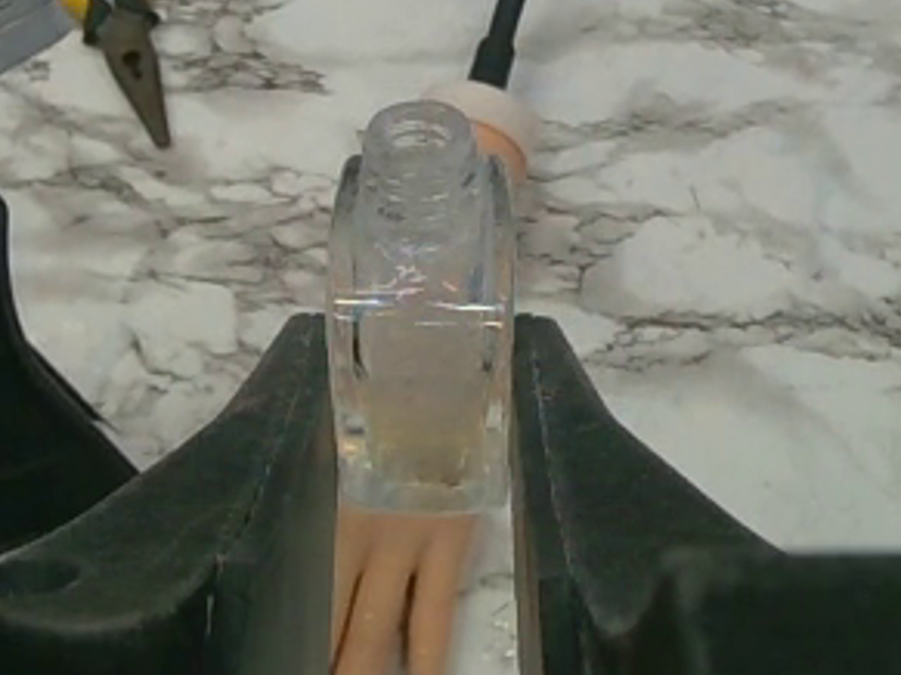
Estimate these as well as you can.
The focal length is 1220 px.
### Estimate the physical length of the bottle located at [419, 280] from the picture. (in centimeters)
4.7

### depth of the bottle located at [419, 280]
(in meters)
0.129

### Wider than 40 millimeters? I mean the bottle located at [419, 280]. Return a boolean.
false

